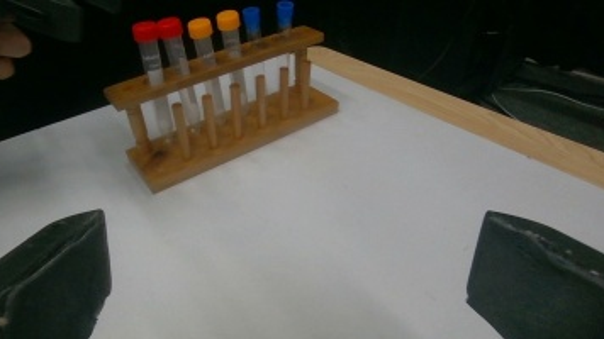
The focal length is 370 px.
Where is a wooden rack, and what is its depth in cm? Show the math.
Location: (172, 156)
Edge pixels: (134, 138), (309, 80)
Apparent span = sqrt((309 - 134)^2 + (138 - 80)^2) = 184 px
True span ≈ 20.2 cm
Depth = focal length * true span / apparent span = 370 * 20.2 / 184 = 40.6 cm
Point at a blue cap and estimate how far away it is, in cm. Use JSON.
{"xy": [255, 19], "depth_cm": 36.5}
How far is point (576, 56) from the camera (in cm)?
167.8
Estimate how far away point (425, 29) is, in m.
1.345
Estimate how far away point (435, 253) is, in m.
0.283
